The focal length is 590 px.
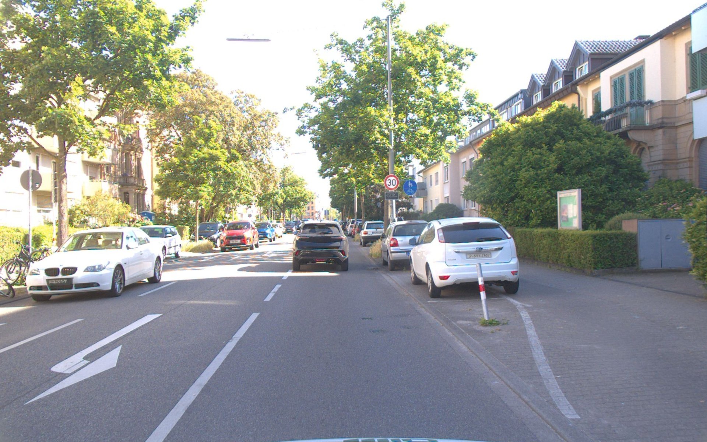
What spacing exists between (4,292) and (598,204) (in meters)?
17.3

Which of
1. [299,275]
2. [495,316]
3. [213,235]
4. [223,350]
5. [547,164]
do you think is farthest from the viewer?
[213,235]

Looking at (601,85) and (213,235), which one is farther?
(213,235)

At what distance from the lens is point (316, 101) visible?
1060 inches

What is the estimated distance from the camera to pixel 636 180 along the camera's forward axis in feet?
66.3

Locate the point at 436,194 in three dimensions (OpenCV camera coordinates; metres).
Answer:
(9.78, -2.78, 74.81)

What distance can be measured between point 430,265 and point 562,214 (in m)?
7.29

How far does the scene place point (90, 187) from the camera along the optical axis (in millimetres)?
47485

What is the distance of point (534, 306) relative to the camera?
9693 mm

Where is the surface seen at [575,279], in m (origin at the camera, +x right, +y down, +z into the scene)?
(4.79, 1.31, 13.20)

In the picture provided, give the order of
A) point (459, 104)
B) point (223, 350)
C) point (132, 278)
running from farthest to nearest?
point (459, 104) → point (132, 278) → point (223, 350)

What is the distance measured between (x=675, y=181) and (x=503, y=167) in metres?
5.42

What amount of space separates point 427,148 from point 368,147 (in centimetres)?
259

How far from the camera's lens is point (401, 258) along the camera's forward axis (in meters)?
18.2

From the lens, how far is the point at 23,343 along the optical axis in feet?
26.3

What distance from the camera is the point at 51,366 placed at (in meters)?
6.50

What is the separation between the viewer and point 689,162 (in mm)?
22154

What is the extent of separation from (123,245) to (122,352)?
8349 millimetres

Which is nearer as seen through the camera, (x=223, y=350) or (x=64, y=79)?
(x=223, y=350)

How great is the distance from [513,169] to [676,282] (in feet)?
30.8

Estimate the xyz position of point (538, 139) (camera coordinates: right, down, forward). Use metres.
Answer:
(6.10, -2.53, 20.28)

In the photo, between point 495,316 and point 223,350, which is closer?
point 223,350

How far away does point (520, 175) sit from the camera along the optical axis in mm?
20221
